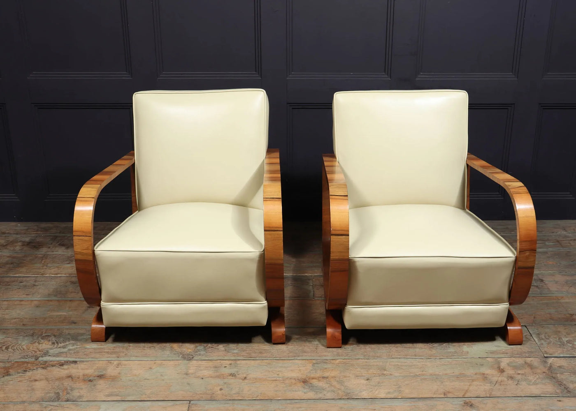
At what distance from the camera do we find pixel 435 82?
2.69 m

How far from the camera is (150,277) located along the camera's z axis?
1.57 meters

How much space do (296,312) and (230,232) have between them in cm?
48

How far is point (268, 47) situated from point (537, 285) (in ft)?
5.90

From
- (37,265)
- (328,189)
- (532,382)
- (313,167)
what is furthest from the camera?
(313,167)

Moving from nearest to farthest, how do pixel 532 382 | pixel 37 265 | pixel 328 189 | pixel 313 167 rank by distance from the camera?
1. pixel 532 382
2. pixel 328 189
3. pixel 37 265
4. pixel 313 167

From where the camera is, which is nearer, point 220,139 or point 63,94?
point 220,139

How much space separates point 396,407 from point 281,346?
0.46m

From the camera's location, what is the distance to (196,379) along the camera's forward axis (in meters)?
1.52

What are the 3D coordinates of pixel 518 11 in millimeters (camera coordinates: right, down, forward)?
(1255, -1060, 2598)

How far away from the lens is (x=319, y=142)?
2.79 m

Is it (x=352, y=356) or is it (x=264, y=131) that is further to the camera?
(x=264, y=131)

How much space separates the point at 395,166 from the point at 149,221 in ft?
3.26

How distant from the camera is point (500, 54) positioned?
8.72 feet

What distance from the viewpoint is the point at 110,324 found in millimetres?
1654

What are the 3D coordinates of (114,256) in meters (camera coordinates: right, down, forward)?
(-0.57, 0.17, 1.56)

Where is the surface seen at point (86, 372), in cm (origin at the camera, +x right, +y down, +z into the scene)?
(-66, 54, 155)

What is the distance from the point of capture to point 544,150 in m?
2.83

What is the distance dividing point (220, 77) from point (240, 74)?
0.11m

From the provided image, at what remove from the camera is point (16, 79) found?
8.78ft

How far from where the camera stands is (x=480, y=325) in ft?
5.36

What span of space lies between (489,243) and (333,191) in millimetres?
551

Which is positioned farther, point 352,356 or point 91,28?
point 91,28
